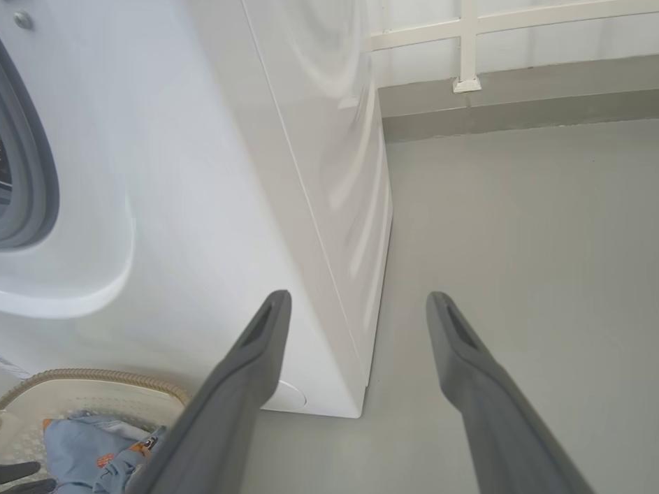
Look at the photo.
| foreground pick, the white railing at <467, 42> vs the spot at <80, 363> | The spot at <80, 363>. |
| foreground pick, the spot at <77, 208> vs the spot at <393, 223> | The spot at <77, 208>. |
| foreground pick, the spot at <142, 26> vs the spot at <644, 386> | The spot at <142, 26>. |
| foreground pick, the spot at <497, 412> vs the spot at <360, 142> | The spot at <497, 412>. |
